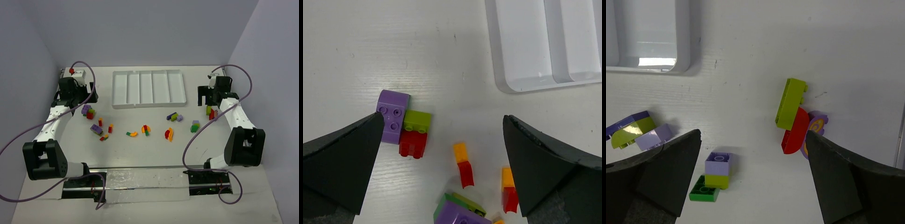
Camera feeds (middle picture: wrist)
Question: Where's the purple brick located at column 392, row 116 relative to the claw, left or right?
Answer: Left.

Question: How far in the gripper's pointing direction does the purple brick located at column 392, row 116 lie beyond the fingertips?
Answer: 5.5 centimeters.

